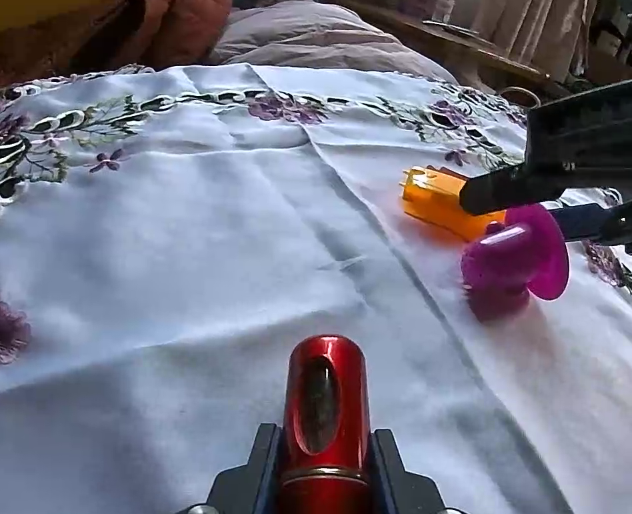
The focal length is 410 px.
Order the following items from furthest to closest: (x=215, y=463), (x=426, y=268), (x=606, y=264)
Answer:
(x=606, y=264) → (x=426, y=268) → (x=215, y=463)

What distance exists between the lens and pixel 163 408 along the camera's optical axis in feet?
0.366

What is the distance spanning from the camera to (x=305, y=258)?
18.2 cm

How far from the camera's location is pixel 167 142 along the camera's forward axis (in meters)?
0.237

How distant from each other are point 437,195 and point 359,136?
0.337ft

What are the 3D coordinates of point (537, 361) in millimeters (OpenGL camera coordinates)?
(102, -44, -164)

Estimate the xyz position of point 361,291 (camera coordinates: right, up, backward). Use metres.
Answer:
(0.019, -0.015, -0.173)

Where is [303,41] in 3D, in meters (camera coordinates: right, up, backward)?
(-0.019, 0.317, -0.540)

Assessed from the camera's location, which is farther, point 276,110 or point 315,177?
point 276,110

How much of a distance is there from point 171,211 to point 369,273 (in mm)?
97

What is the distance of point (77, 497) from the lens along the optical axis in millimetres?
84

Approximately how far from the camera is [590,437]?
0.135 meters

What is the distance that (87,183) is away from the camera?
192 mm

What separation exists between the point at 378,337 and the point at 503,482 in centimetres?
7.3

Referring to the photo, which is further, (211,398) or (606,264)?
(606,264)

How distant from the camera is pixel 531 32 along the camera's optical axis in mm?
1258

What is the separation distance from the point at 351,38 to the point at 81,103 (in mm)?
426

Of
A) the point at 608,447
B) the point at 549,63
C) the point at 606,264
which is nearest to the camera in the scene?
the point at 608,447

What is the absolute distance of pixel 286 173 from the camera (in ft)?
0.773

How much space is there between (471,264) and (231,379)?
12.0cm

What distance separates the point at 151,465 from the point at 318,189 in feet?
0.553

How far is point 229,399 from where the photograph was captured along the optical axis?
120 millimetres
